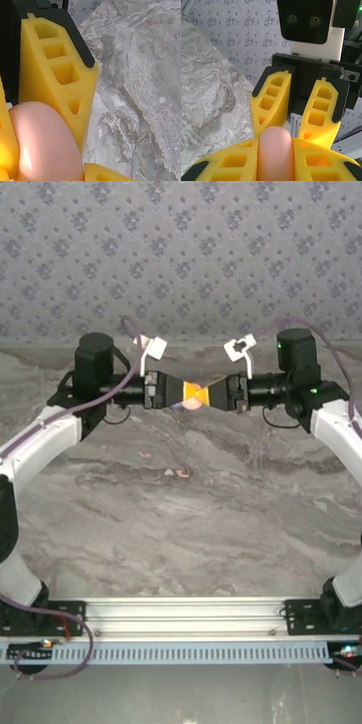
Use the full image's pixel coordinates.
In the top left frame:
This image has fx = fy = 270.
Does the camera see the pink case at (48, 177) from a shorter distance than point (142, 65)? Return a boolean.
True
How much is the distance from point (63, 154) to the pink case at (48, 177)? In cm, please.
Somewhere around 0.8 cm.
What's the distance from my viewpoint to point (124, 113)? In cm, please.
That's 47.1 cm.
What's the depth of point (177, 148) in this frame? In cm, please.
About 38.8 cm from the camera.
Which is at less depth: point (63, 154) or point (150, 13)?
Point (63, 154), by the look of it.
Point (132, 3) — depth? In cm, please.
It's about 62.4 cm away.
